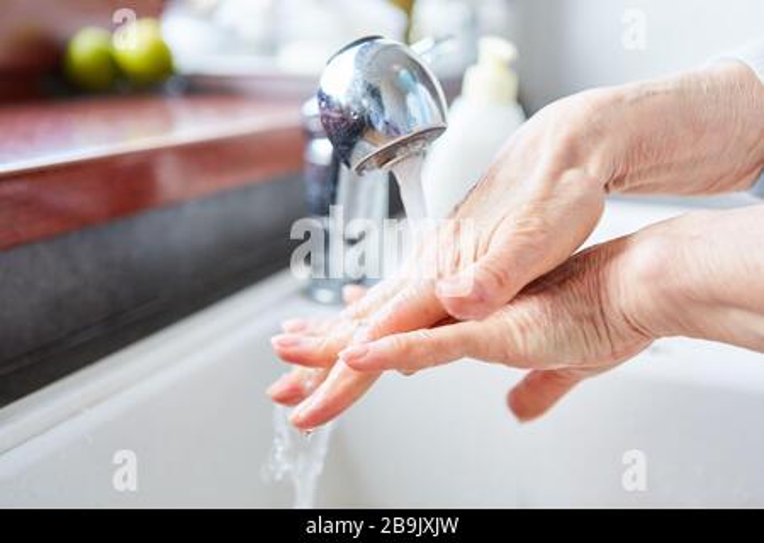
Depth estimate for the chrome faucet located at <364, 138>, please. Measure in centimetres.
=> Roughly 76.9 centimetres.
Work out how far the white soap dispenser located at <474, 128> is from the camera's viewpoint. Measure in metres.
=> 1.080 metres, roughly.
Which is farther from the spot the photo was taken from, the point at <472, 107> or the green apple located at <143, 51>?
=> The green apple located at <143, 51> sits farther back.
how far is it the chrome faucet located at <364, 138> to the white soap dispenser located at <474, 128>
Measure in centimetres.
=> 32.7 centimetres or so.
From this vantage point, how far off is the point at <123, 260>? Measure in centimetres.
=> Looks like 102.4 centimetres.
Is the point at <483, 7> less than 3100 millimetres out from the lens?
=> Yes.
